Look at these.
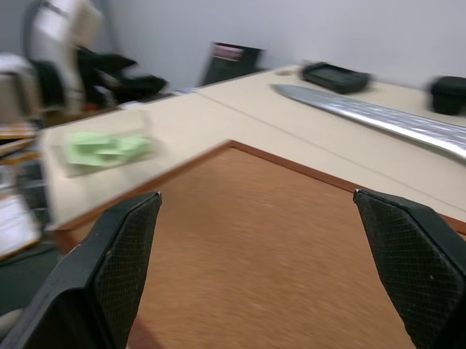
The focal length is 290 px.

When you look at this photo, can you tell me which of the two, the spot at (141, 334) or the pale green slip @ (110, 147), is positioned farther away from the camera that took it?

the pale green slip @ (110, 147)

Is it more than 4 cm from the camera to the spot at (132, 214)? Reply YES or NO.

YES

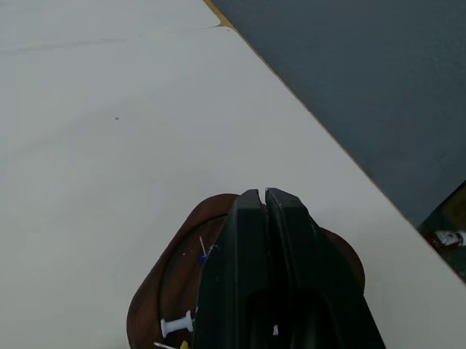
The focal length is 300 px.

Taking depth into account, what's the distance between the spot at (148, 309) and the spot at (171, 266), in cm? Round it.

2 cm

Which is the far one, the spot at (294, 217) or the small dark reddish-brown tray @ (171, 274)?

the small dark reddish-brown tray @ (171, 274)

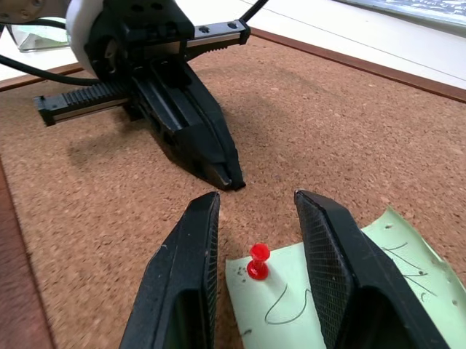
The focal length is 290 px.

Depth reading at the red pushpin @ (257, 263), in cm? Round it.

10 cm

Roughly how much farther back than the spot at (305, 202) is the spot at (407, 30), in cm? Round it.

26 cm

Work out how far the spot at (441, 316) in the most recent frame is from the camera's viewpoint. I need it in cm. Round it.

9 cm

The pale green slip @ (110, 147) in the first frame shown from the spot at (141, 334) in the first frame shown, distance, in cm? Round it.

35 cm

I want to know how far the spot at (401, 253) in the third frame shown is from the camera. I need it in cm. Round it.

11 cm

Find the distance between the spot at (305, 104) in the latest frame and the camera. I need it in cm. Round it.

20 cm

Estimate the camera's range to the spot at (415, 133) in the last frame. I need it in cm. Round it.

17 cm

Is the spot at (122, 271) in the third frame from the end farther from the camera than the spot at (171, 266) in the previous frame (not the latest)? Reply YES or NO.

NO

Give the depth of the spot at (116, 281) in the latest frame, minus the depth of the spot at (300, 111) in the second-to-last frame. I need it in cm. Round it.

-15 cm

